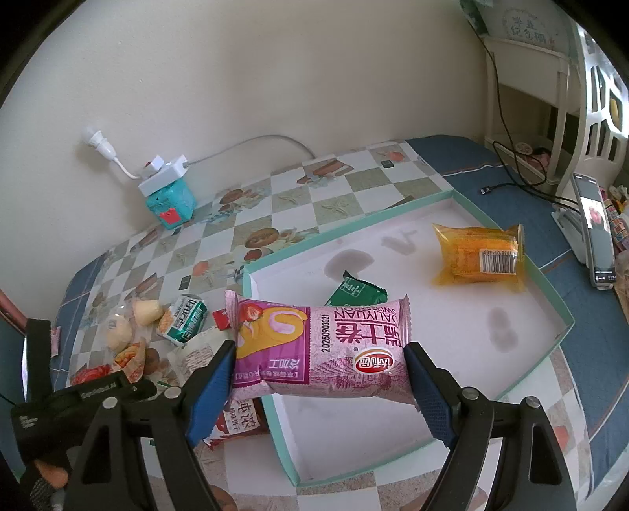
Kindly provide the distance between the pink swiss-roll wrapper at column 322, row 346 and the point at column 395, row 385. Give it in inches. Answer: About 1.4 inches.
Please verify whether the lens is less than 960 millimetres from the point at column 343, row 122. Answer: Yes.
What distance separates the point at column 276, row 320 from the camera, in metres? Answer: About 0.103 metres.
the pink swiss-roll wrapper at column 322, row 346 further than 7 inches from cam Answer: No.
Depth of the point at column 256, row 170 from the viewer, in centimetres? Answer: About 46.4 centimetres.
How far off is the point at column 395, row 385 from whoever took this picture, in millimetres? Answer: About 93 millimetres.
